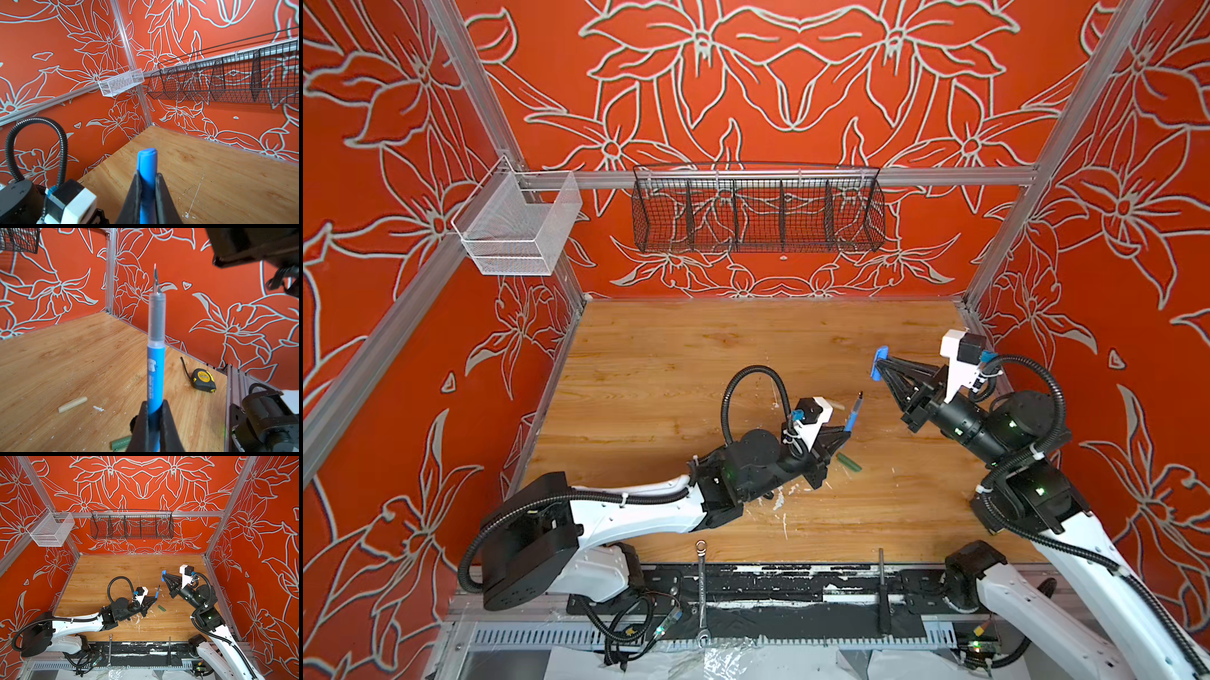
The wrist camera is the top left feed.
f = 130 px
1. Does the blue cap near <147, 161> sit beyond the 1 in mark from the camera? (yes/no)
yes
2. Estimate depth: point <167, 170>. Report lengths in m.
0.594 m
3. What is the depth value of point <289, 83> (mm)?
403 mm
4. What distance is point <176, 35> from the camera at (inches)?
23.8 in
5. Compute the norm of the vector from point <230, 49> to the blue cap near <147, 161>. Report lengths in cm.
55.7 cm
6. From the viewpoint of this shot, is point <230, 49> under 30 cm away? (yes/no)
no
